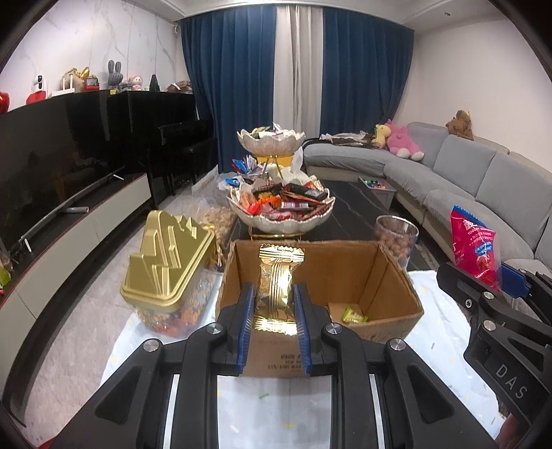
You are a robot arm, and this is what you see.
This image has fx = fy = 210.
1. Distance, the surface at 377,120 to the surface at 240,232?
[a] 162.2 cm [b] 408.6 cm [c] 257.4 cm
c
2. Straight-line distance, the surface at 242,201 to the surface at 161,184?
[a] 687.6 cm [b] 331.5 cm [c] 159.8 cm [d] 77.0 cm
c
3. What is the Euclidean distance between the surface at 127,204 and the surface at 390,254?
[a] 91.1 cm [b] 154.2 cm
b
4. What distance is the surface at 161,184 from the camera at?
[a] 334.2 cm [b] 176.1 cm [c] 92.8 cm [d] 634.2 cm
b
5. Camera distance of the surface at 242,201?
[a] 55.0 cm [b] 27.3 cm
a
